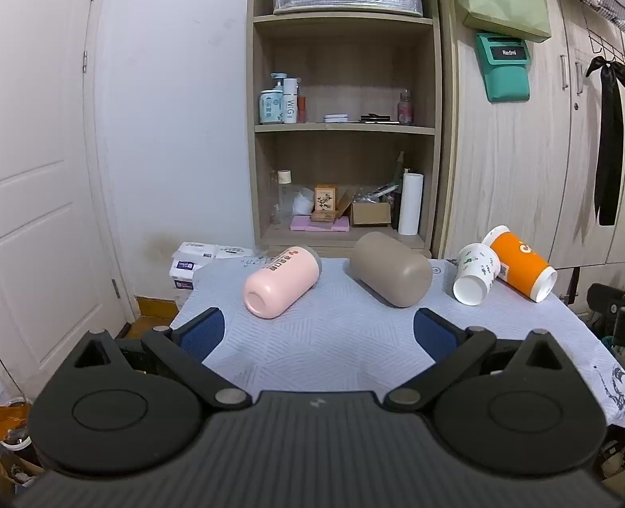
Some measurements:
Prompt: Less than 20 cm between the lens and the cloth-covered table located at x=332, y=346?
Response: Nope

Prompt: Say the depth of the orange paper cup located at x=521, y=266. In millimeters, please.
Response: Close to 377 mm.

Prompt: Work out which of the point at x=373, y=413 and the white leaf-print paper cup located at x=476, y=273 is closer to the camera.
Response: It looks like the point at x=373, y=413 is nearer.

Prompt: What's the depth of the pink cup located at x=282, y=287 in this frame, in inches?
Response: Estimated at 13.8 in.

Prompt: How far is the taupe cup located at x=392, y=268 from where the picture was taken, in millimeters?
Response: It's 363 mm away.

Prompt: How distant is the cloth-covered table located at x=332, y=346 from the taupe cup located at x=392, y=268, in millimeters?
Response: It comes to 123 mm.

